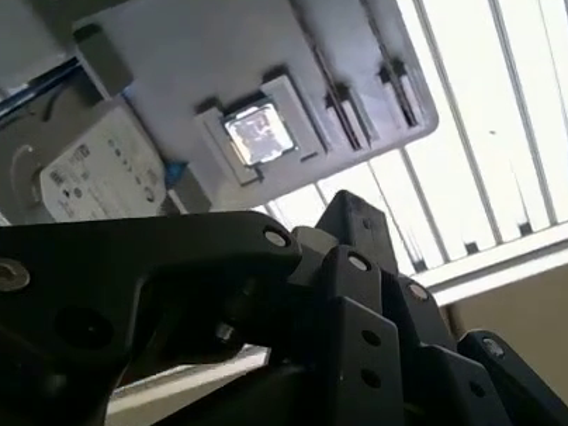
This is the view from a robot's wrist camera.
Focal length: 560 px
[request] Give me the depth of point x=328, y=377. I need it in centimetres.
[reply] About 7.8 cm.
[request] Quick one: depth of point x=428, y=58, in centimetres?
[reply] I'd estimate 33.4 cm.
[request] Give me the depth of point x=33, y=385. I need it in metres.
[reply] It's 0.068 m away.
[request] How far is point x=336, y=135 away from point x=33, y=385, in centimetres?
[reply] Just about 29.5 cm.
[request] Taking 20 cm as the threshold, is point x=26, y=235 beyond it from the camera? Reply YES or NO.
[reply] NO
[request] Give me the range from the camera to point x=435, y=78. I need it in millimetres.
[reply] That's 339 mm.
